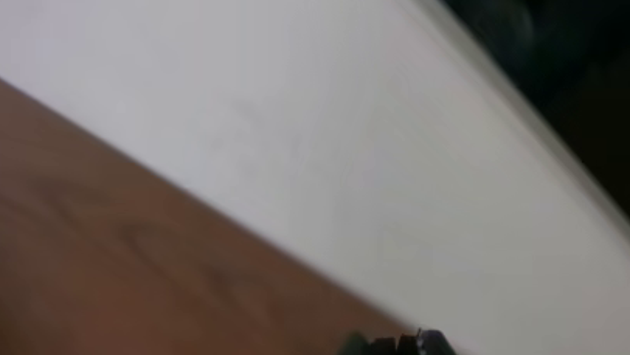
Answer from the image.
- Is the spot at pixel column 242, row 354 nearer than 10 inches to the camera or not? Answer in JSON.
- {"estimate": false}
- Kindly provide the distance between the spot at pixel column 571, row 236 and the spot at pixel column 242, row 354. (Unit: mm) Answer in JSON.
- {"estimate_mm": 533}
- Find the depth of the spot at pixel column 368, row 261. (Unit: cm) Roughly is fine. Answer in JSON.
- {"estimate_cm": 76}
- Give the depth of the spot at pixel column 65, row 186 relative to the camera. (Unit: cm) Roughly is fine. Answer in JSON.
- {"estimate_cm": 54}
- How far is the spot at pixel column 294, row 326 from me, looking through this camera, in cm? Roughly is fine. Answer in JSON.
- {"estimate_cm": 65}
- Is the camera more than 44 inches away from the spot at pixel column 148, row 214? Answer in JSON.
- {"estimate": false}
